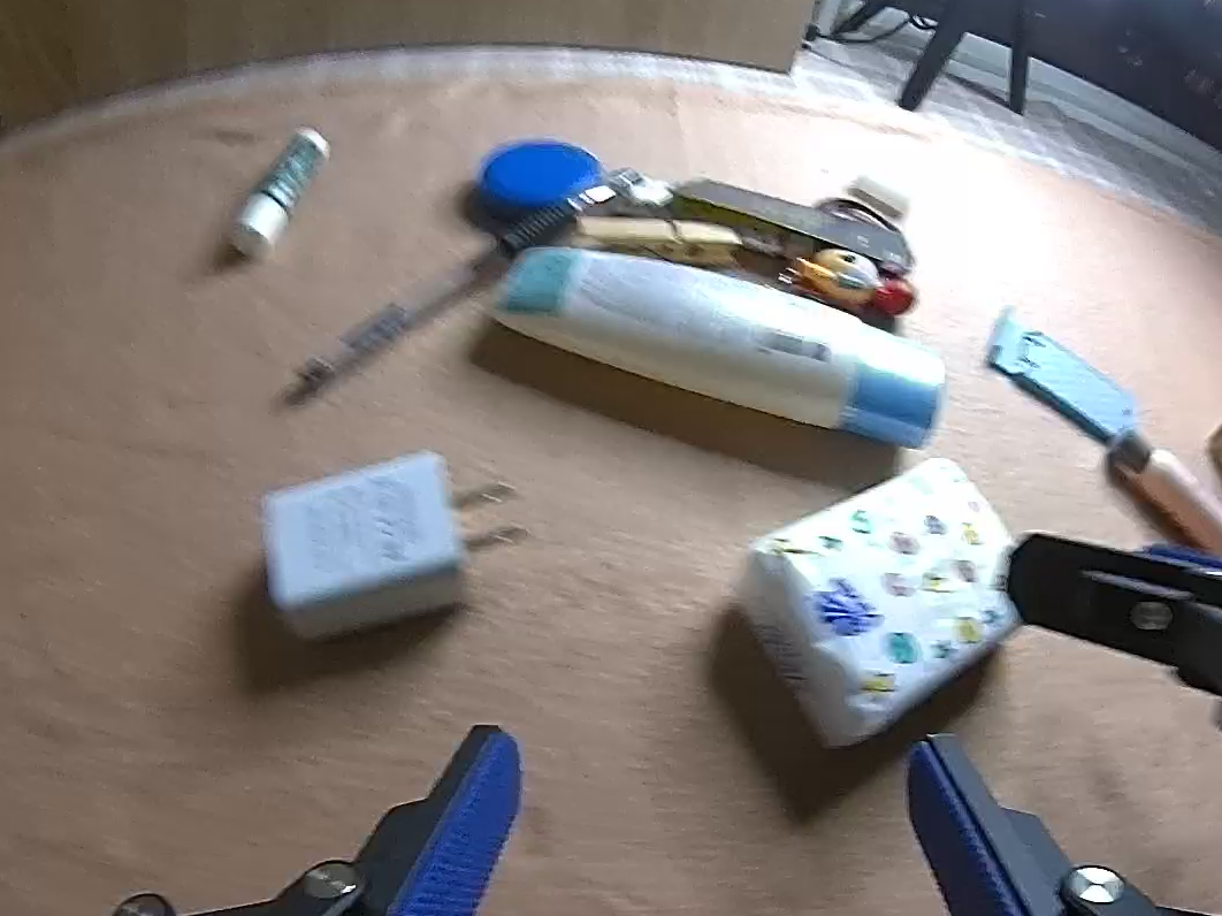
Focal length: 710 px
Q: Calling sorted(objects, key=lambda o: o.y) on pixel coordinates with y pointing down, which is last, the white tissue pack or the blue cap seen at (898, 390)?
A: The white tissue pack
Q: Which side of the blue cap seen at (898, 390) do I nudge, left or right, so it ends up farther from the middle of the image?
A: Left
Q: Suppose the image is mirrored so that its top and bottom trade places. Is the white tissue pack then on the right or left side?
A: Right
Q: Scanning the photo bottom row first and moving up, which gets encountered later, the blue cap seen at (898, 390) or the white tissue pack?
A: The blue cap
